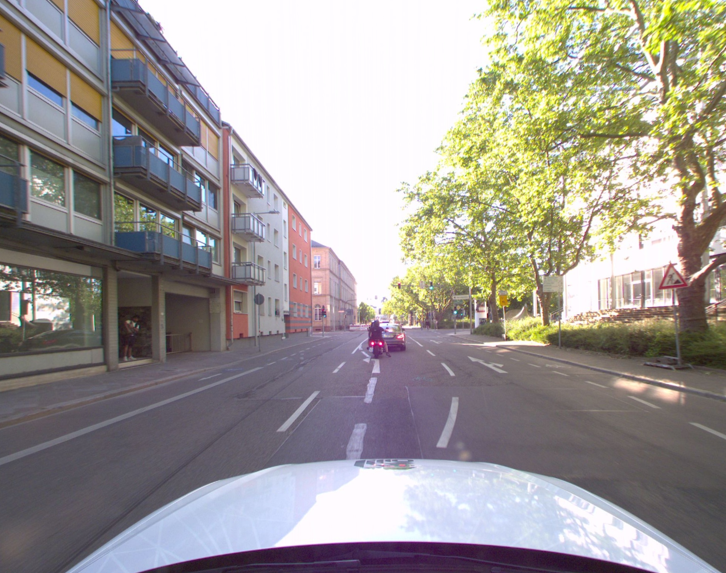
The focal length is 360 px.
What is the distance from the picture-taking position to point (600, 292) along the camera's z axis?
3595 centimetres

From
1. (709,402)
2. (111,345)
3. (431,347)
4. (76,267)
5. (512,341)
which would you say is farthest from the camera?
(512,341)

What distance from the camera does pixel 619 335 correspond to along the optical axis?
13205 mm

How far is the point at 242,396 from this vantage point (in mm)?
7997

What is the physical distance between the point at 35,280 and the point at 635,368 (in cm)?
1813

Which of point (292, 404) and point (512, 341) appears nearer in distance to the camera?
point (292, 404)

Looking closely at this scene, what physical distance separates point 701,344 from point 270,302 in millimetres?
24545

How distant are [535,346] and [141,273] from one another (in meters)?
18.6

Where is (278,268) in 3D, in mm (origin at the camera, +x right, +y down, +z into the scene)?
(-6788, -1325, 30277)

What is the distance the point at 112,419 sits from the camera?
6.43 metres

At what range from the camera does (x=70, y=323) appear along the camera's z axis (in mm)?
11167

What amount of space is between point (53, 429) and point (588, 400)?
926 centimetres

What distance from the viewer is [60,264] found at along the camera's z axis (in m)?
10.5

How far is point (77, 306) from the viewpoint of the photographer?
1185 centimetres

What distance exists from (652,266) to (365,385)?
3109 centimetres

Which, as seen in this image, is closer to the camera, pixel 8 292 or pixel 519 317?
pixel 8 292

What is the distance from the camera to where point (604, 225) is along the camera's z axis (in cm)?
1358

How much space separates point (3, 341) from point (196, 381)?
6658mm

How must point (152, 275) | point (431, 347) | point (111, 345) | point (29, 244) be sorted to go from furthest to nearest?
point (431, 347) → point (152, 275) → point (111, 345) → point (29, 244)

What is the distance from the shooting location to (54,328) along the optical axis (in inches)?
467

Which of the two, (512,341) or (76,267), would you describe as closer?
(76,267)

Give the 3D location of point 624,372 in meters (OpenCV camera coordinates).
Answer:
(7.31, 2.39, 9.62)

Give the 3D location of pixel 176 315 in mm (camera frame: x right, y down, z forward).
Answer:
(-9977, 1627, 19986)
